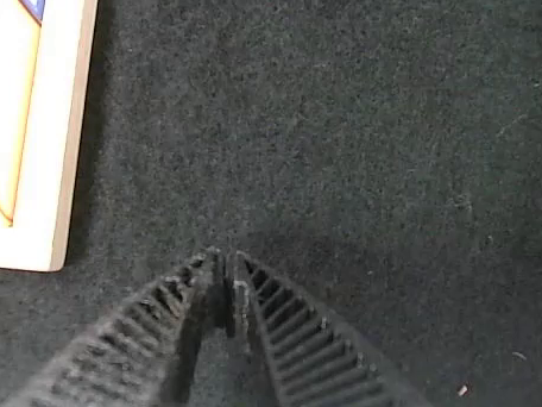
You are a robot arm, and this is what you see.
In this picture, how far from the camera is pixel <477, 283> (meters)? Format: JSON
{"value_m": 0.137}
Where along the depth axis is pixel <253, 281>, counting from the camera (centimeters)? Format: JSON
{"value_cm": 11.7}
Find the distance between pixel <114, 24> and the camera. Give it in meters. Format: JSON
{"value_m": 0.144}
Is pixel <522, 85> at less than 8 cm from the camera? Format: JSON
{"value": false}
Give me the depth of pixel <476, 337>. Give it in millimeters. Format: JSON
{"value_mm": 137}
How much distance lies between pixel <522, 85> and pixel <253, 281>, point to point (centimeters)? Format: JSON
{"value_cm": 8.6}
